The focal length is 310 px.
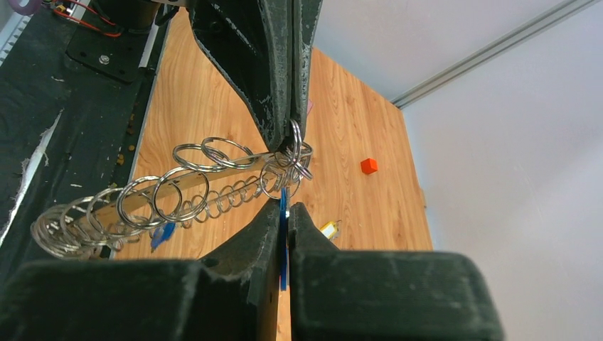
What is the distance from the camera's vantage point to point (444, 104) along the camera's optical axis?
874 millimetres

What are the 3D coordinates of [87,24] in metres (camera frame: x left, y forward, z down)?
(0.247, 0.353, -0.169)

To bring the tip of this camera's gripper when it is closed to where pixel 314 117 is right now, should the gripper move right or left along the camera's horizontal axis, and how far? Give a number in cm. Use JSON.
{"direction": "right", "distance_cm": 3.9}

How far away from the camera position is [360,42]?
2.587ft

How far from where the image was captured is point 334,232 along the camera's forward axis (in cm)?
52.2

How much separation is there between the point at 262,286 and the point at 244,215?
36.7cm

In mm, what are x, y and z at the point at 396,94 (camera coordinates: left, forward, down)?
(-309, 959, -235)

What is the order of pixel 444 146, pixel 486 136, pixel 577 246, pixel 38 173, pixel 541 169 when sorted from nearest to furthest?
pixel 38 173, pixel 577 246, pixel 541 169, pixel 486 136, pixel 444 146

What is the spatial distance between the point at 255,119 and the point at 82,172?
0.847ft

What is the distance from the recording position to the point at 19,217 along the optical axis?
25.7 cm

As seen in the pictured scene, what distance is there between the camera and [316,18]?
0.12 metres

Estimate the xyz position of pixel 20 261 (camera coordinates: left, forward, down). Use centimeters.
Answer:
(22.9, 24.8, 7.7)

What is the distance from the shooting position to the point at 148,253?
1.038 ft

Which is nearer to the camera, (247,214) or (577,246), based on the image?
(247,214)

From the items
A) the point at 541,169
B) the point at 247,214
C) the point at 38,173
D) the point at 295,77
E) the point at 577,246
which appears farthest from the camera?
the point at 541,169

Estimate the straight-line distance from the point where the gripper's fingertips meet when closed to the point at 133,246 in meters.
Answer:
0.24

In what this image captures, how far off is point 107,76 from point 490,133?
2.647 feet

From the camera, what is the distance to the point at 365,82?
913 millimetres

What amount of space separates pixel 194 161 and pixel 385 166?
49.0 cm

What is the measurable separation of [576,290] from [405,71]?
63.1 centimetres

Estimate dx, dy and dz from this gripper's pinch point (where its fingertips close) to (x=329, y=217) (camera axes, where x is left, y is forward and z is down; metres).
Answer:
(-0.060, 0.385, 0.067)

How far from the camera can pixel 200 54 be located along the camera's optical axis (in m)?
0.47

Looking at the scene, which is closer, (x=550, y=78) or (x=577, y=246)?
(x=577, y=246)

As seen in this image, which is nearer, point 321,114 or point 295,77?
point 295,77

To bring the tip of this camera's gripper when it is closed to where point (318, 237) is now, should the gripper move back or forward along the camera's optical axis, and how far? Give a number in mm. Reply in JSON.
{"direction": "back", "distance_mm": 56}

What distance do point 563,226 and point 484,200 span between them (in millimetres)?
152

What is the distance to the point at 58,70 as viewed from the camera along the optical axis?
0.32 metres
